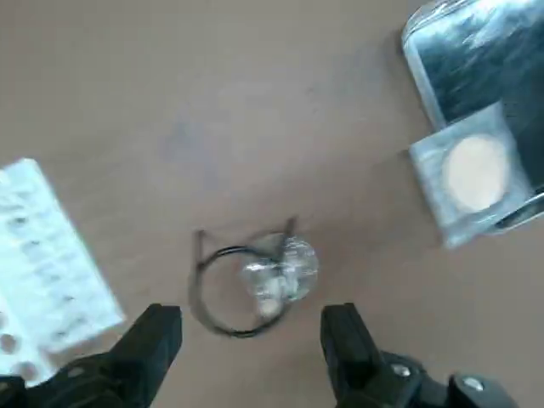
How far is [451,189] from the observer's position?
1.168ft

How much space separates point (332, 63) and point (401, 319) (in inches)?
12.52

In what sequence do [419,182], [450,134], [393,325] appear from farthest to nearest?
[393,325]
[419,182]
[450,134]

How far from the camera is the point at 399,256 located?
397 millimetres

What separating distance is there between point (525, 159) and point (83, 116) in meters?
0.51

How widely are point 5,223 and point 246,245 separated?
279 mm

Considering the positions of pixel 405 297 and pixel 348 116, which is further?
pixel 405 297

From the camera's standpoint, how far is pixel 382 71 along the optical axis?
36.5 centimetres

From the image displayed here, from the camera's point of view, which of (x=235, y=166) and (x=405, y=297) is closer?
(x=235, y=166)

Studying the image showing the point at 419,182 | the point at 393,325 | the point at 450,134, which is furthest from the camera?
the point at 393,325

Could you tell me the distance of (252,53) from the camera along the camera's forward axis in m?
0.36

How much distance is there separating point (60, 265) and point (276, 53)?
35.3 cm

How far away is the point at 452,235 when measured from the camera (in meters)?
0.36

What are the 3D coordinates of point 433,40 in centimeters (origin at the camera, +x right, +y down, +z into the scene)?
(17.6, -18.5, 36.0)

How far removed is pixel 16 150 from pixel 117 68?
151 millimetres

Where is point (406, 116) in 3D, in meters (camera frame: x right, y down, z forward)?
(0.150, -0.104, 0.373)

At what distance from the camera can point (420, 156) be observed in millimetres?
345

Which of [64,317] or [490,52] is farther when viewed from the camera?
[64,317]

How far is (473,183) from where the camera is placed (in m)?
0.36

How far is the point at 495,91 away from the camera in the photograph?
1.213 feet

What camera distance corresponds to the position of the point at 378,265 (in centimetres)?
39.9

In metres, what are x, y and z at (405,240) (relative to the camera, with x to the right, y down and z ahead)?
(0.158, 0.039, 0.394)

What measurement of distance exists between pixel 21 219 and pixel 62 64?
0.604 feet
